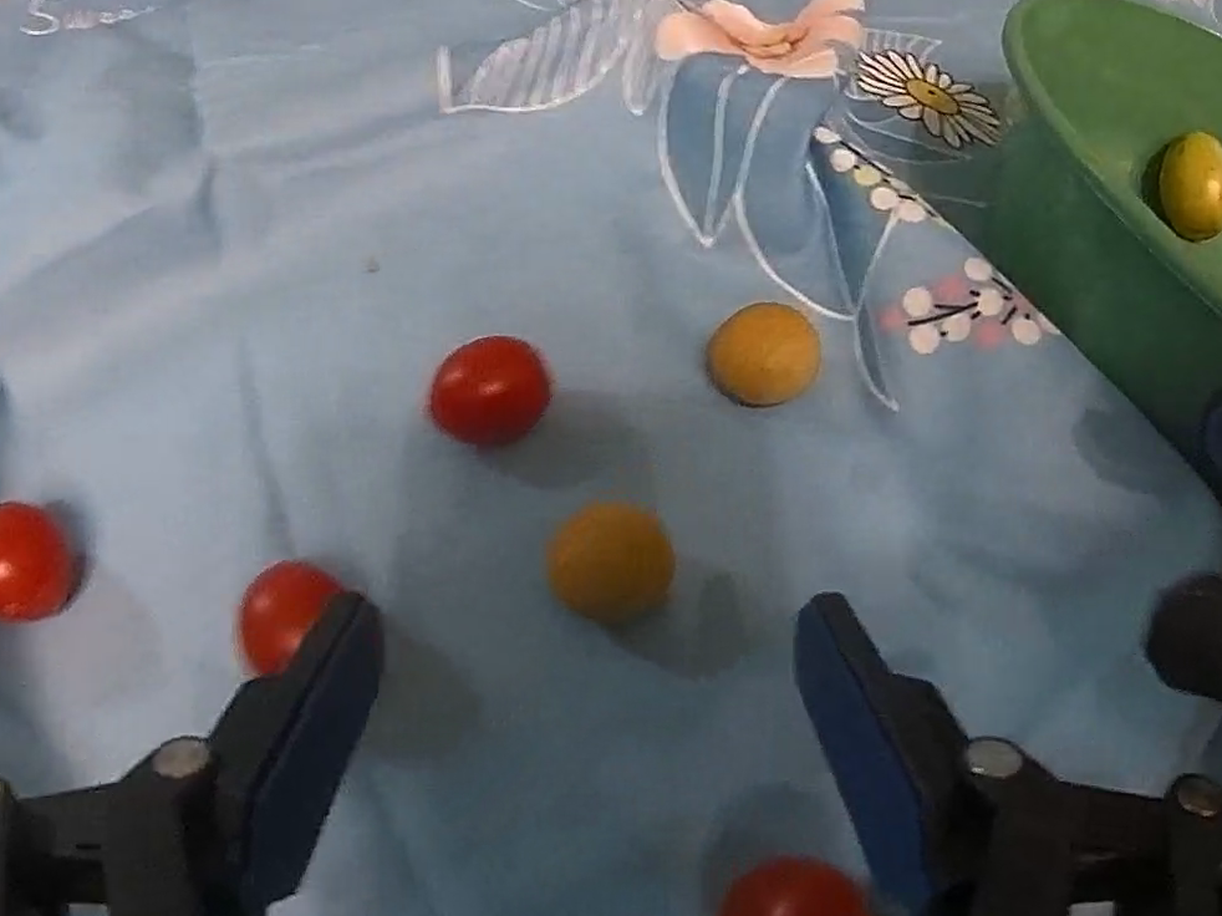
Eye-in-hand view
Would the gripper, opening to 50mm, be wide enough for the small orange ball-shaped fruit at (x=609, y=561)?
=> Yes.
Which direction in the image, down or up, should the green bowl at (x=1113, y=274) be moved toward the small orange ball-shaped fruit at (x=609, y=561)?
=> Down.
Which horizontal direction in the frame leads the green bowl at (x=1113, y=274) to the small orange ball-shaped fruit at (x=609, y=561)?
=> Left.
